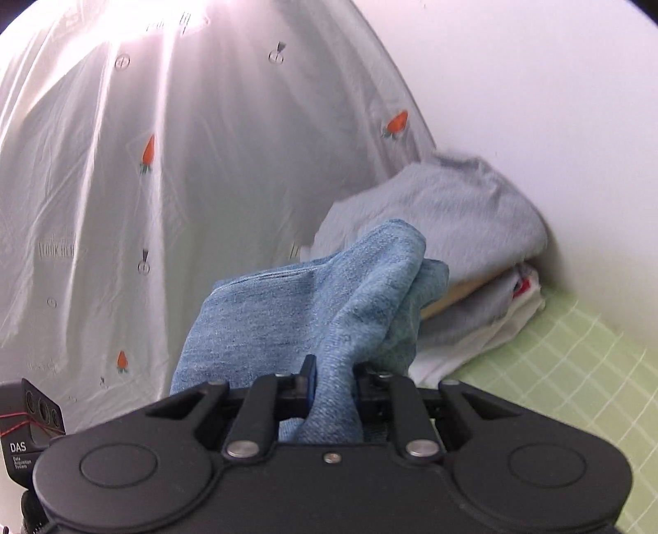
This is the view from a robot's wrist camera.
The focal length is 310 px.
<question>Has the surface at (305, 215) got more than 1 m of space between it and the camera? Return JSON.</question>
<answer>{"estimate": false}</answer>
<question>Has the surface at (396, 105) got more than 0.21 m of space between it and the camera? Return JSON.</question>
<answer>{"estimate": true}</answer>
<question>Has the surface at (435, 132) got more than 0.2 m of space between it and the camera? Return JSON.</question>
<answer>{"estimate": true}</answer>
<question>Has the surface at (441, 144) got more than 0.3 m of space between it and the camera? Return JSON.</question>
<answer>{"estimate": true}</answer>
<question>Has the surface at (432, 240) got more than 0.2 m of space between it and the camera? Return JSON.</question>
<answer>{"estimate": true}</answer>
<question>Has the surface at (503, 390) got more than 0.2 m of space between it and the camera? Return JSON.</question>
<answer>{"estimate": true}</answer>
